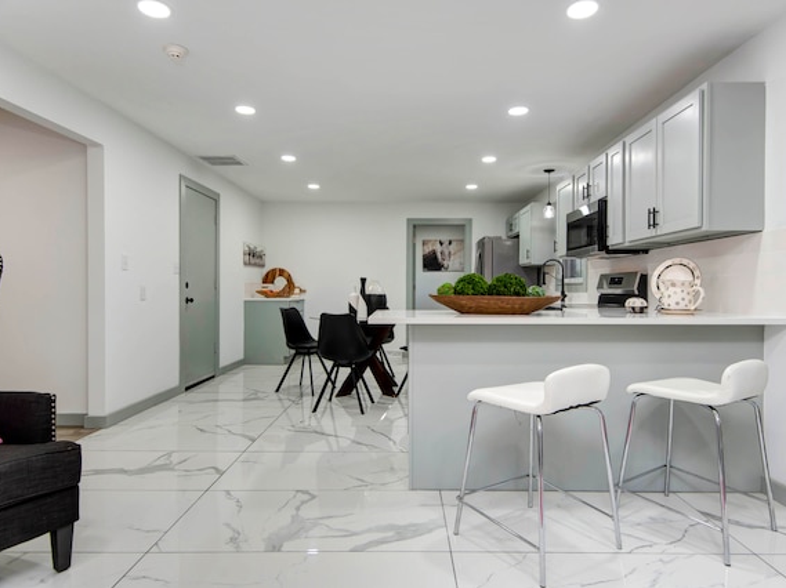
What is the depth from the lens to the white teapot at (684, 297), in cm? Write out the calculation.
Edge pixels: (657, 295), (705, 295)
Actual size parallel to the image plane ≈ 25.7 cm
Apparent size = 705 - 657 = 48 px
Focal length ≈ 480 px
Depth = focal length * actual size / apparent size = 480 * 25.7 / 48 = 257.0 cm
